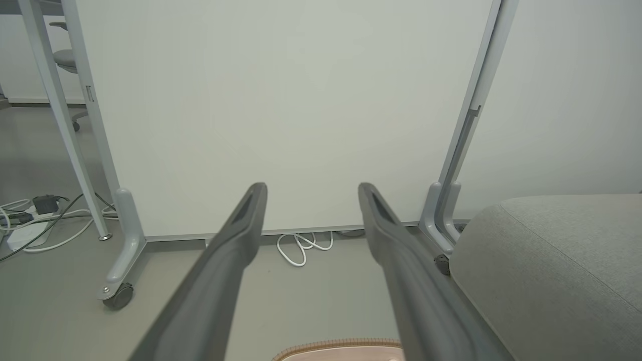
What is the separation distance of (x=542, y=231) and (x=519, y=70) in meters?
0.520

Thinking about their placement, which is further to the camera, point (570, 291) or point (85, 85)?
point (85, 85)

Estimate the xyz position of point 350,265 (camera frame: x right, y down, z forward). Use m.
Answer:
(0.093, 0.303, 0.796)

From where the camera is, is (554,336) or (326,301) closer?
(554,336)

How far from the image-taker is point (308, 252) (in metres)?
0.836

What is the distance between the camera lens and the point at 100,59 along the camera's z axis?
519 mm

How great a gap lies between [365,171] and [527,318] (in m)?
0.496

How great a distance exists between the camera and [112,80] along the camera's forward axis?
1.774 ft

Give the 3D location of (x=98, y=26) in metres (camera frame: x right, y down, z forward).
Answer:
(-0.476, -0.310, 0.492)

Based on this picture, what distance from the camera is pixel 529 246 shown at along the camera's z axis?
44.9 cm

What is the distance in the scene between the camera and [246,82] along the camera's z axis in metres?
0.596

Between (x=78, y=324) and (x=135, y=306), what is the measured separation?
0.123 metres

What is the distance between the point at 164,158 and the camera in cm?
64.0

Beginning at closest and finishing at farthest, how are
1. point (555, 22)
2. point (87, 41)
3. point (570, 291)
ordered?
point (570, 291), point (87, 41), point (555, 22)

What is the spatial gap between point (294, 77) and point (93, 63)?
1.477ft

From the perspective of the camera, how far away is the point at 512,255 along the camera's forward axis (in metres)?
0.470

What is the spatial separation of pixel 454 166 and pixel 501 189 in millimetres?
264

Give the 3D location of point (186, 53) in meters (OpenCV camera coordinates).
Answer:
(-0.307, -0.270, 0.547)

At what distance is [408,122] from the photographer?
0.722 m

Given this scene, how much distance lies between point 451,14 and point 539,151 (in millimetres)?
619

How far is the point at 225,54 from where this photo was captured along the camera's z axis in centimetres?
56.3

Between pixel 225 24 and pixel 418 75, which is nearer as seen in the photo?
pixel 225 24

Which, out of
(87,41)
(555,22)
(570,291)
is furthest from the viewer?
(555,22)
